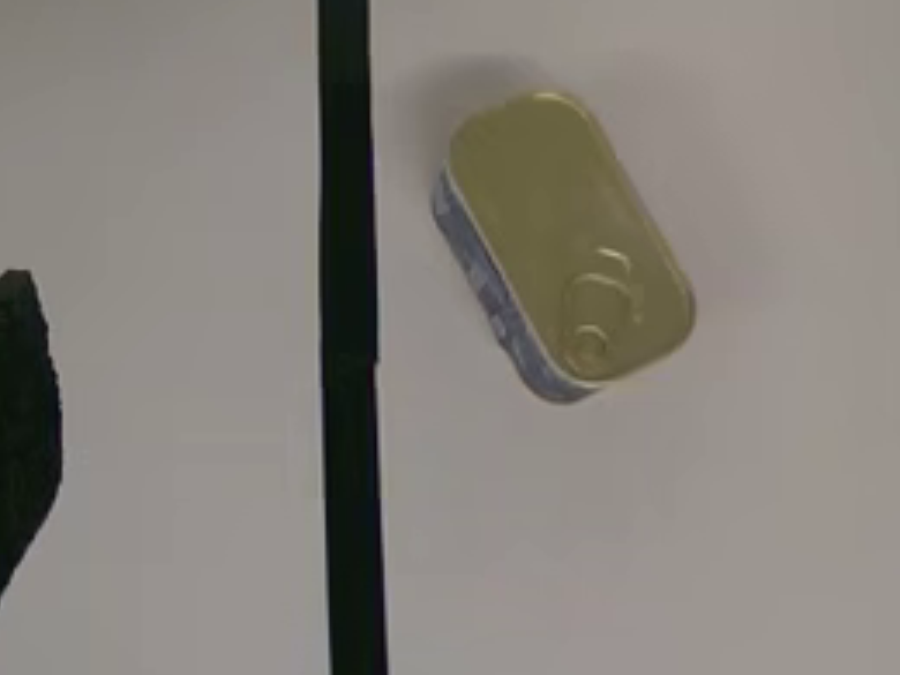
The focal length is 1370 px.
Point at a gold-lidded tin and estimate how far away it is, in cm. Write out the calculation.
Position in the image: (565, 257)
Endpoints: (489, 112), (625, 373)
Apparent span = sqrt((625 - 489)^2 + (373 - 112)^2) = 294 px
Physical span ≈ 9.7 cm
Depth = focal length * physical span / apparent span = 1370 * 9.7 / 294 = 45.2 cm
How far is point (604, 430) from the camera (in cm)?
48.1
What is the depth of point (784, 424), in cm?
50.1
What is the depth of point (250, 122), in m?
0.482
